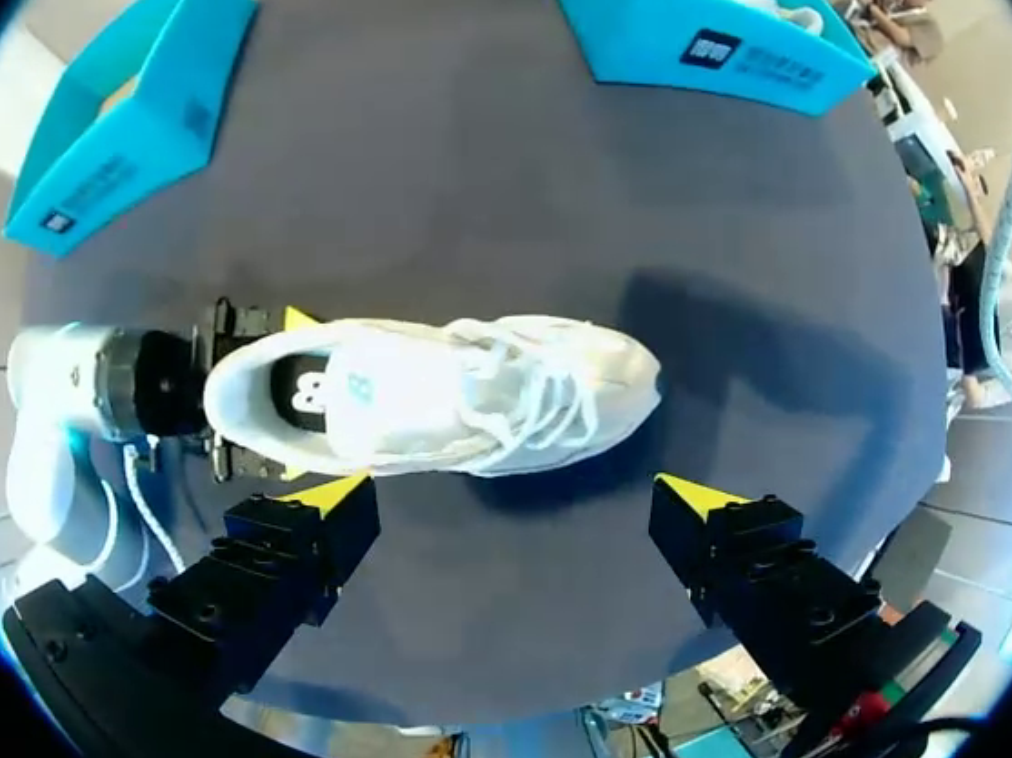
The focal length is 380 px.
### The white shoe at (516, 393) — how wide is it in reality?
7.4 cm

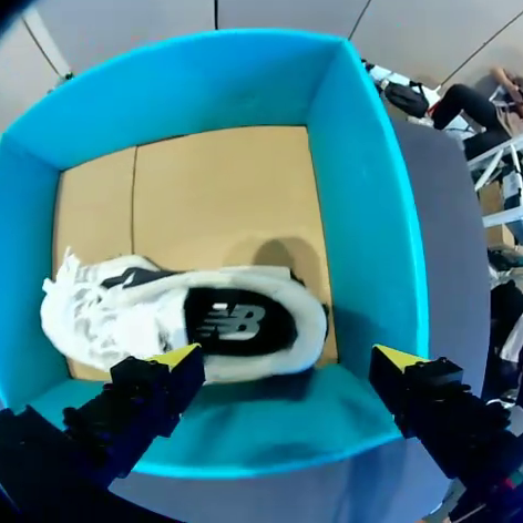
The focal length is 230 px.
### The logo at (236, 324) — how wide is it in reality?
2.5 cm

